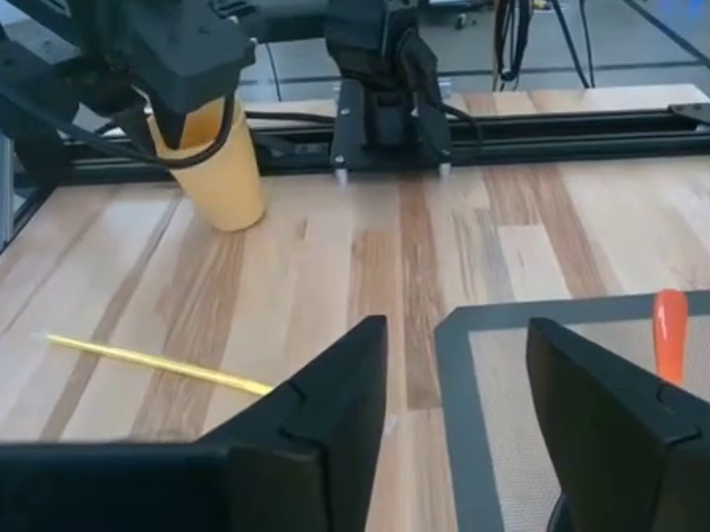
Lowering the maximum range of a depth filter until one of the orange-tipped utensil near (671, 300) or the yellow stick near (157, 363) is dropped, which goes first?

the yellow stick

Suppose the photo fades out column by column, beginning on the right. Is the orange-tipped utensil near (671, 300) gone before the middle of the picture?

yes

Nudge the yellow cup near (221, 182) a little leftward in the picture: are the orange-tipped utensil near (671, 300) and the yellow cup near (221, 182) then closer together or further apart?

further apart

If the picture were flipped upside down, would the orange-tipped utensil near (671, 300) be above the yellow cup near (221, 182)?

yes

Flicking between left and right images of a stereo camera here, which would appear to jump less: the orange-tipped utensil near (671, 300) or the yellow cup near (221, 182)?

the yellow cup

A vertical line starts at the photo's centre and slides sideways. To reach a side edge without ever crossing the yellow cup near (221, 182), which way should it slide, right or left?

right

